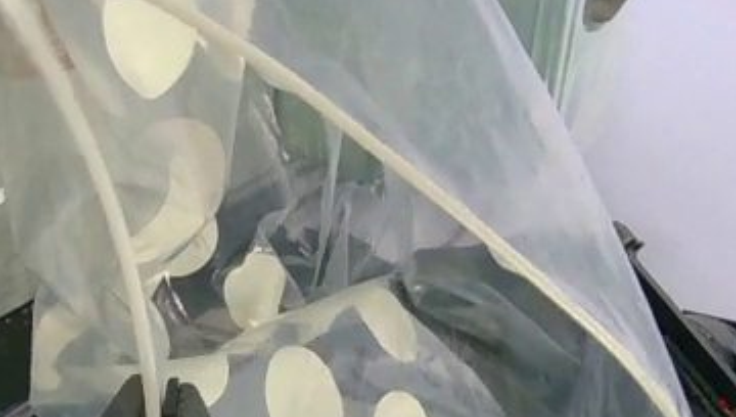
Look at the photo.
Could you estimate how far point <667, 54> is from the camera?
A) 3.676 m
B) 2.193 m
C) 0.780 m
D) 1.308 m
C) 0.780 m
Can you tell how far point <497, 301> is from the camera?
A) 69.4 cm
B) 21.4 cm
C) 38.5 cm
B) 21.4 cm
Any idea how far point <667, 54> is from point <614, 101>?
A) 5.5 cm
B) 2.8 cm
A) 5.5 cm
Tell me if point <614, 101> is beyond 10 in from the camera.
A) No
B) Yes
B) Yes
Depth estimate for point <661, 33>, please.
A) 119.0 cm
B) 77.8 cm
B) 77.8 cm
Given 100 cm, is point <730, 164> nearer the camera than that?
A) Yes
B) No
A) Yes
